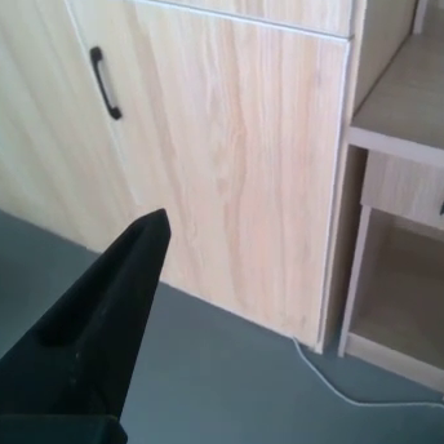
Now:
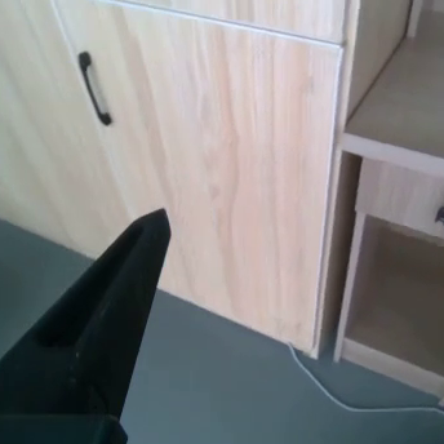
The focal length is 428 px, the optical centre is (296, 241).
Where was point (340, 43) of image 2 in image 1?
[347, 37]
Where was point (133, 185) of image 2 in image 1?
[141, 179]
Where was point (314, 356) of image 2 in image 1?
[318, 351]
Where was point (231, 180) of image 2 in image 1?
[239, 173]
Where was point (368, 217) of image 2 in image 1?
[373, 210]
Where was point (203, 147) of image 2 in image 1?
[211, 141]
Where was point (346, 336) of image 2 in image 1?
[351, 331]
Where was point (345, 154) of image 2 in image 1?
[351, 147]
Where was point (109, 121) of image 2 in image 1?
[118, 116]
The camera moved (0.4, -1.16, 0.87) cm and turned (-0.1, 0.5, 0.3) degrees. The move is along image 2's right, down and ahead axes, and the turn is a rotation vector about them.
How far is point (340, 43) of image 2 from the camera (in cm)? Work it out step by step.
In image 1: (347, 37)
Lens distortion: small
With the camera's turn undone = (347, 37) rotated by (0.1, -0.5, -0.3) degrees = (342, 36)
Shift in y = 36 - 43 = -7 px, too small to triangulate
Depth ~ 45.6 cm
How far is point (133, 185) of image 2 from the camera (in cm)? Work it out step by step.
In image 1: (141, 179)
Lens distortion: small
With the camera's turn undone = (141, 179) rotated by (0.1, -0.5, -0.3) degrees = (136, 179)
Shift in y = 179 - 185 = -6 px, too small to triangulate
Depth ~ 79.1 cm
